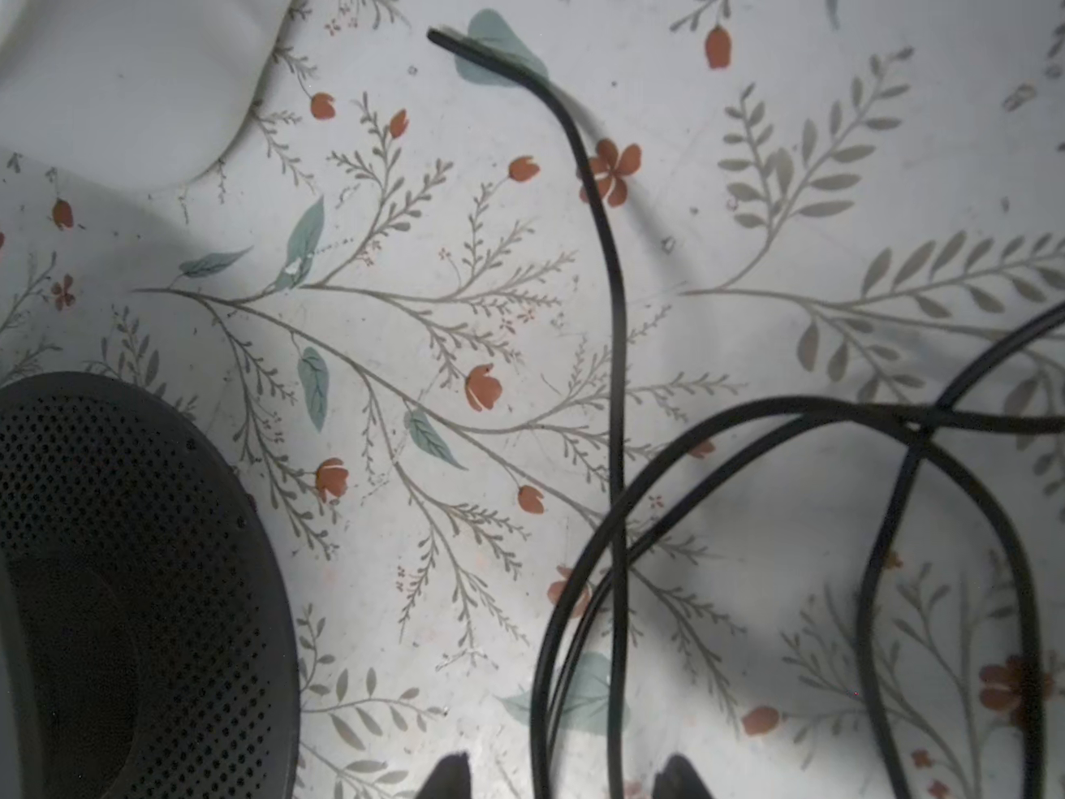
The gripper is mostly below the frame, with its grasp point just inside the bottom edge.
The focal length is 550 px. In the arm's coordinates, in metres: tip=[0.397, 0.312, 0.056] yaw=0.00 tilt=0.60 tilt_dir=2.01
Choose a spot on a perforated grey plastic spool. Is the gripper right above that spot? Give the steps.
Perforated grey plastic spool: pixel (108, 489)
Going straight down, the gripper lands at: (608, 704)
Error right in the picture ≈ -0.165 m
Error up in the picture ≈ 0.053 m
Picture right, in the arm's axes = (cos(yaw), sin(yaw)) = (cos(0.00), sin(0.00)) = (1.000, 0.000)
Picture up, in the arm's axes = (-sin(yaw), cos(yaw)) = (0.000, 1.000)
Move = error right × picture right + error up × picture up = -0.165 × (1.000, 0.000) + 0.053 × (0.000, 1.000) = (-0.165, 0.053) m
New position = tip + move = (0.397, 0.312) + (-0.165, 0.053) = (0.232, 0.365) m
Length of the move = √((-0.165)² + 0.053²) = 0.173 m
Lined up (within 0.02 m)? 0.173 ≥ 0.02, so no
